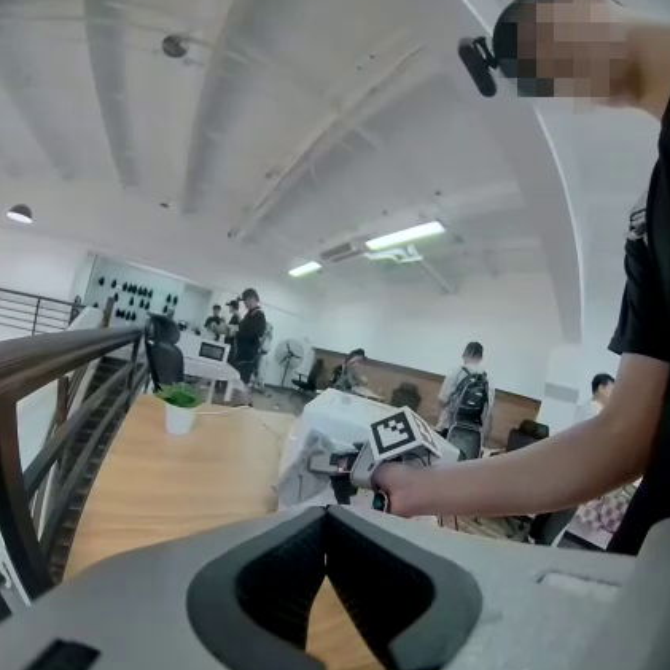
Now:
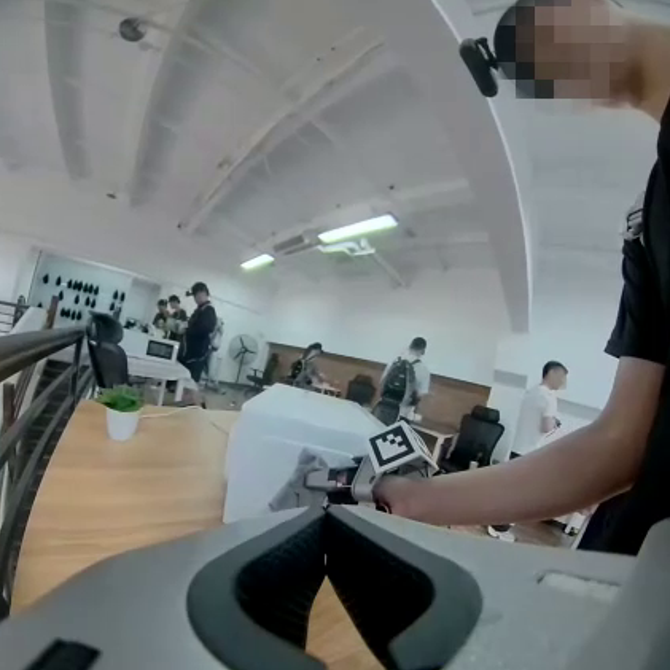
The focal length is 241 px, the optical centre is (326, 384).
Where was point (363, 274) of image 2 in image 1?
[411, 281]
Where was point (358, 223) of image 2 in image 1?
[406, 230]
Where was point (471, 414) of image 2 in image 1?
[519, 429]
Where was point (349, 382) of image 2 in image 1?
[394, 390]
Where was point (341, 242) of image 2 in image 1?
[388, 249]
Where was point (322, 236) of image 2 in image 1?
[369, 243]
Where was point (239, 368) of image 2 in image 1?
[285, 372]
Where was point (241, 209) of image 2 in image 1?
[289, 217]
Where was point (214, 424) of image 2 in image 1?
[263, 424]
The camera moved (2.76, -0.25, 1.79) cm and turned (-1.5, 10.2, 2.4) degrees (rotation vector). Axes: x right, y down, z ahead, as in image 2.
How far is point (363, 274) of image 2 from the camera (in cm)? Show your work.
Match in image 1: (411, 281)
Lens distortion: too large to triangulate
Depth by eye ≈ 444.4 cm
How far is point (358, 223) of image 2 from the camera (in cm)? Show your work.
Match in image 1: (406, 230)
Lens distortion: too large to triangulate
Depth by eye ≈ 253.5 cm
